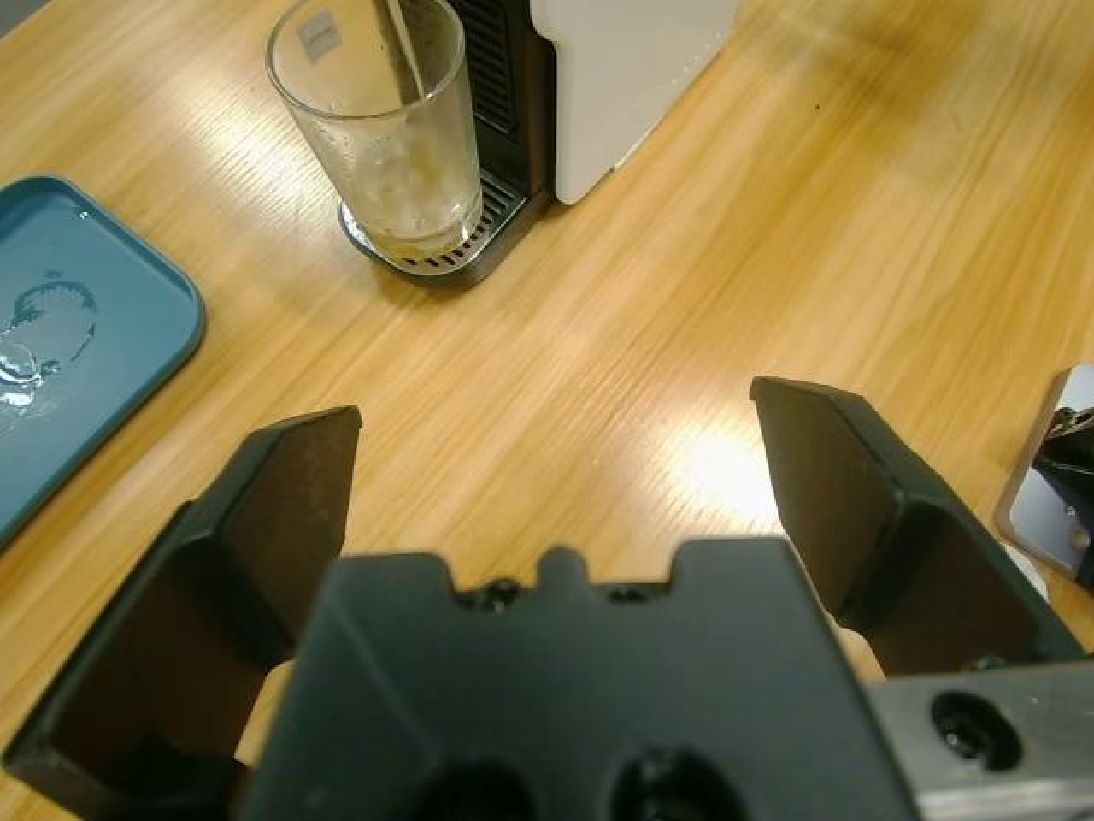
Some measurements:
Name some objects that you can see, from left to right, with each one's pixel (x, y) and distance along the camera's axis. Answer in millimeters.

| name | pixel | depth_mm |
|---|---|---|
| blue tray | [93, 318] | 266 |
| clear drinking glass | [378, 91] | 238 |
| black and white coffee machine | [564, 93] | 218 |
| silver metal device | [1009, 744] | 45 |
| silver metal device | [1029, 513] | 241 |

